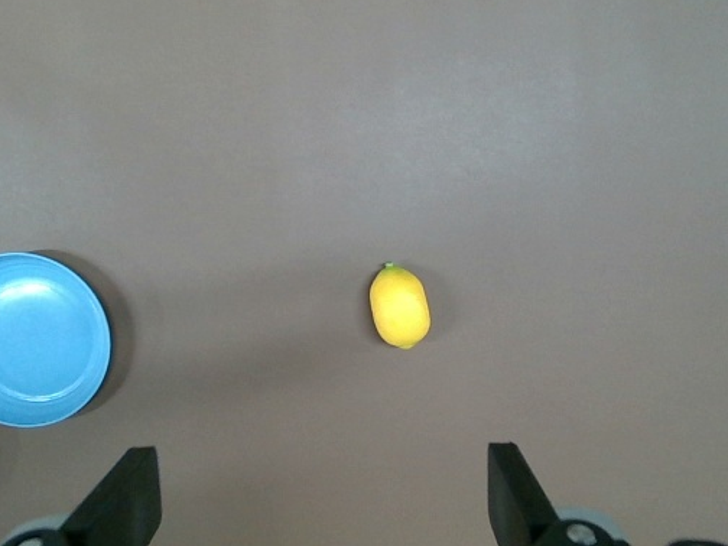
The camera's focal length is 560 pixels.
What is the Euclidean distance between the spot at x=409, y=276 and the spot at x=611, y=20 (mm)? 350
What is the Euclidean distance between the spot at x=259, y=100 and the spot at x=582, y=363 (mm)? 466
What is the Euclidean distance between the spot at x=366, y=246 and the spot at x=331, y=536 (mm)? 347
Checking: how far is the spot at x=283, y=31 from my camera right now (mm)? 592
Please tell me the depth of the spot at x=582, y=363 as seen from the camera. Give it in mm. 638
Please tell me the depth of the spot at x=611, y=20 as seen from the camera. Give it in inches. 23.0
